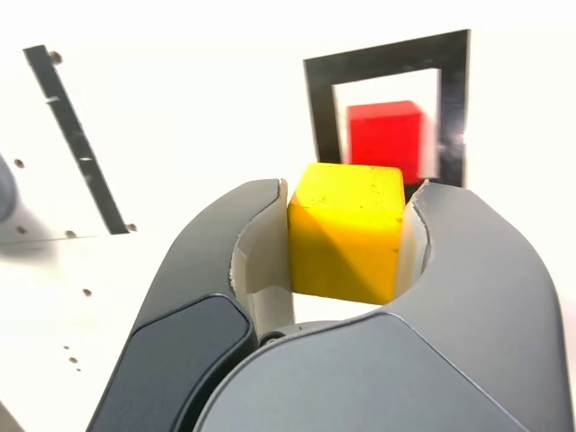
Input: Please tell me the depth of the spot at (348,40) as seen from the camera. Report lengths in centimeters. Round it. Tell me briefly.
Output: The camera is separated from the spot at (348,40) by 21cm.
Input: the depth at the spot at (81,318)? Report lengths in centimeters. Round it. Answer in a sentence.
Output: From the viewpoint of this photo, the spot at (81,318) is 36cm away.
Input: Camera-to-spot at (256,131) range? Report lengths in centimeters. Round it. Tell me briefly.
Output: The spot at (256,131) sits 24cm from the camera.
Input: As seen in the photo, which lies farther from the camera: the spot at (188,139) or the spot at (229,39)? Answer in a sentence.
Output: From the camera's viewpoint, the farther of the spot at (188,139) and the spot at (229,39) is the spot at (188,139).
